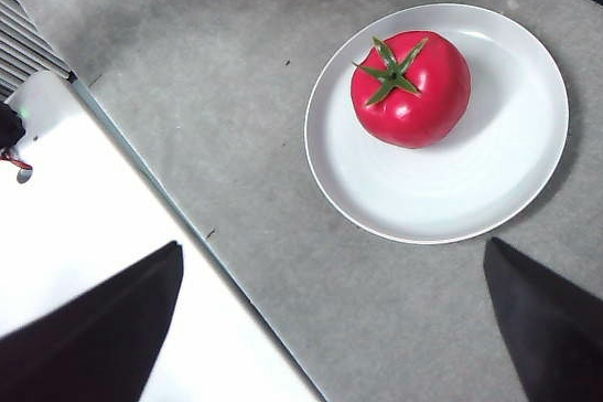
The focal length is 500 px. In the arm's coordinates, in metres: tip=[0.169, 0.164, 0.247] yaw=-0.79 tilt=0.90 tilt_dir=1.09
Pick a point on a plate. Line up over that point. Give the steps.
Plate: pixel (449, 191)
Going straight down, the gripper lands at: (458, 337)
Offset right in the picture ~ 0.005 m
Offset up in the picture ~ 0.093 m
Picture right, in the arm's axes = (cos(yaw), sin(yaw)) = (cos(-0.79), sin(-0.79)) = (0.704, -0.710)
Picture up, in the arm's axes = (-sin(yaw), cos(yaw)) = (0.710, 0.704)
Move = offset right * picture right + offset up * picture up = 0.005 * (0.704, -0.710) + 0.093 * (0.710, 0.704) = (0.070, 0.062) m
Goal = tip + move = (0.169, 0.164) + (0.070, 0.062) = (0.239, 0.226) m
Length of the move = sqrt(0.070**2 + 0.062**2) = 0.094 m
Lined up before the move (within 0.02 m)? 0.094 >= 0.02, so no
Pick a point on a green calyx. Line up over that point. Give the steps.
Green calyx: pixel (392, 78)
Going straight down, the gripper lands at: (458, 337)
Offset right in the picture ~ -0.016 m
Offset up in the picture ~ 0.148 m
Picture right, in the arm's axes = (cos(yaw), sin(yaw)) = (cos(-0.79), sin(-0.79)) = (0.704, -0.710)
Picture up, in the arm's axes = (-sin(yaw), cos(yaw)) = (0.710, 0.704)
Move = offset right * picture right + offset up * picture up = -0.016 * (0.704, -0.710) + 0.148 * (0.710, 0.704) = (0.094, 0.116) m
Goal = tip + move = (0.169, 0.164) + (0.094, 0.116) = (0.263, 0.280) m
Length of the move = sqrt(0.094**2 + 0.116**2) = 0.149 m
Lined up before the move (within 0.02 m)? 0.149 >= 0.02, so no
